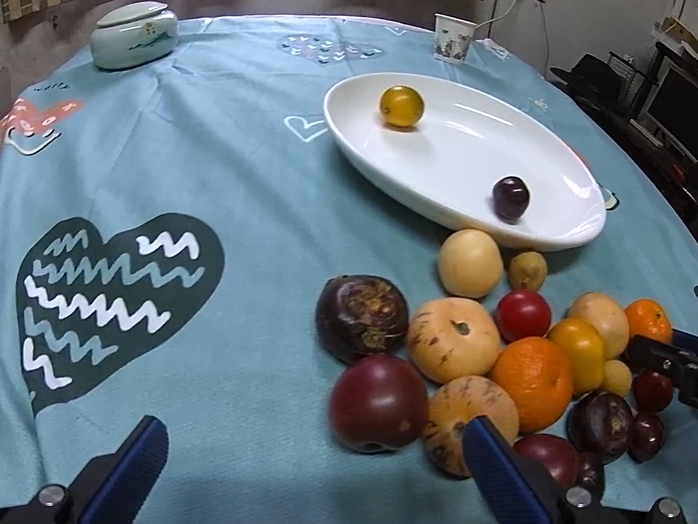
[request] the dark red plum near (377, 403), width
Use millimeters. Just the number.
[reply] 39
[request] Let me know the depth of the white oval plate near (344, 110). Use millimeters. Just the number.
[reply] 280
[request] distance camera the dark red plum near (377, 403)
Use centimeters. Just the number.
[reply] 13.1
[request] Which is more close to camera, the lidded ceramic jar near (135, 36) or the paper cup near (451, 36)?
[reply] lidded ceramic jar
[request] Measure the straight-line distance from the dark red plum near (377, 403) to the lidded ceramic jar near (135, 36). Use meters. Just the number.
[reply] 0.537
